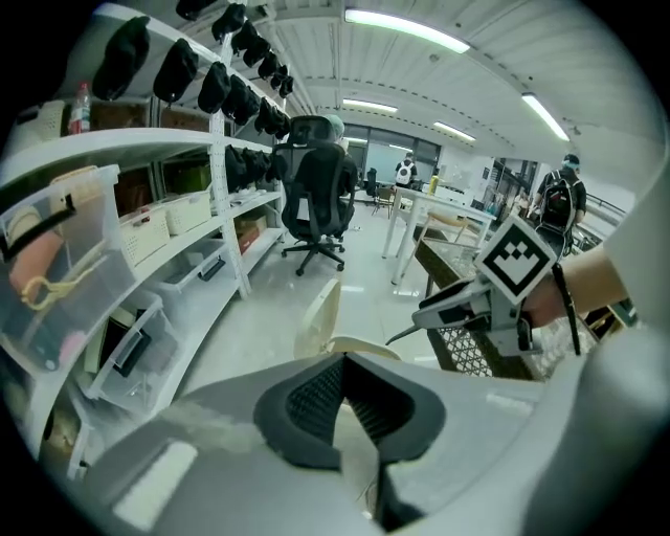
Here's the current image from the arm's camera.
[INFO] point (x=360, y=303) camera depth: 1.148 meters
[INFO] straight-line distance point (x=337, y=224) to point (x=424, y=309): 1.065 meters
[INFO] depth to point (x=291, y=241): 1.859 meters
